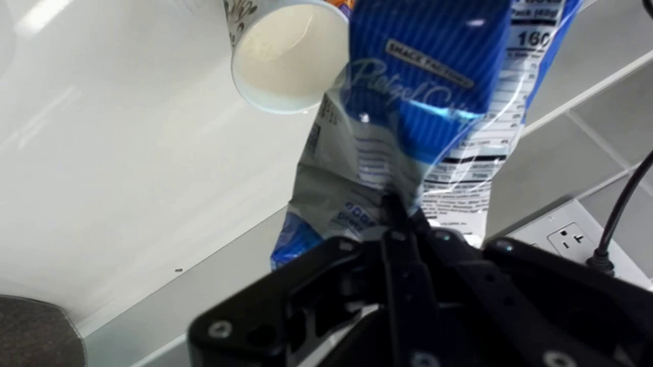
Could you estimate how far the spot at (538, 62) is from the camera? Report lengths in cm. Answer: 12.0 cm
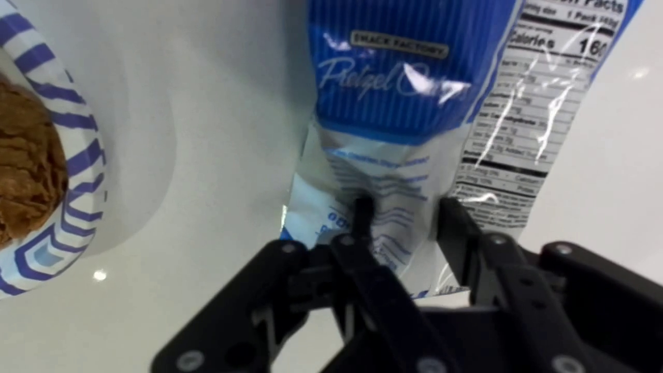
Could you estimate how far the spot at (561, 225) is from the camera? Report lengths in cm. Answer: 22.0 cm
